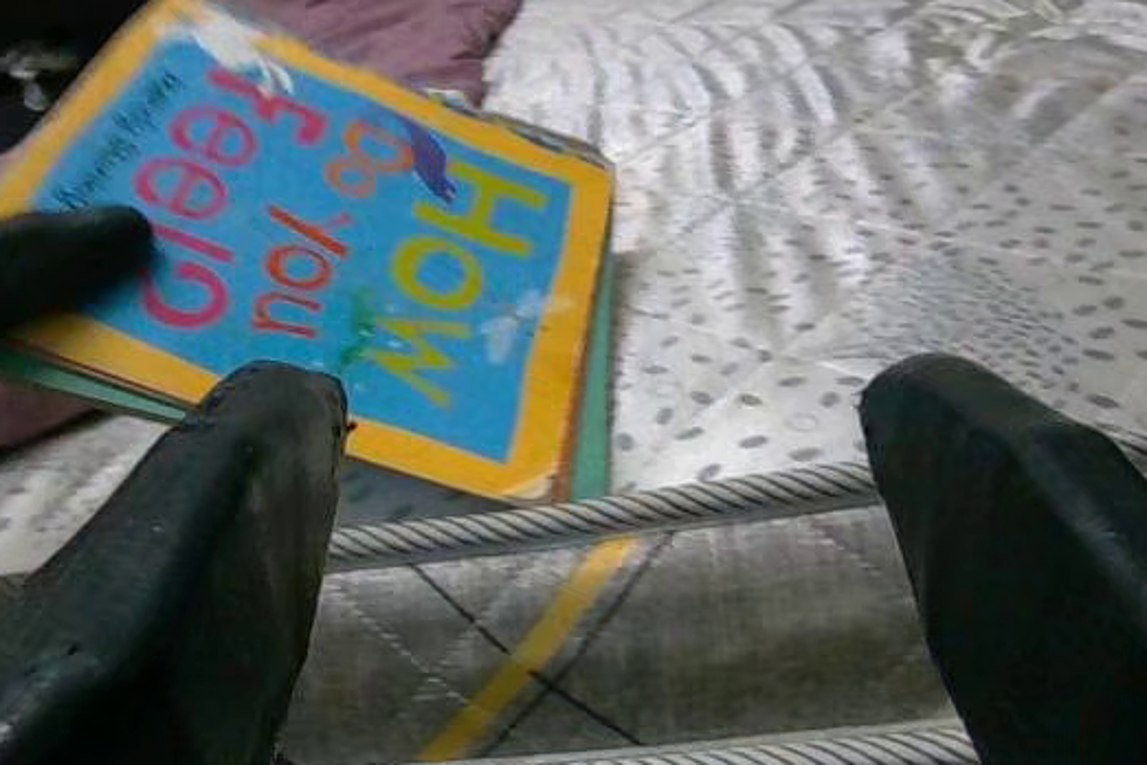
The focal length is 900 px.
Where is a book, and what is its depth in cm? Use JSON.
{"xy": [372, 234], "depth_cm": 30.5}
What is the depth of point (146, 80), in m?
0.30
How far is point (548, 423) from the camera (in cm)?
28.3
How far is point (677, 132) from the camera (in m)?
0.52
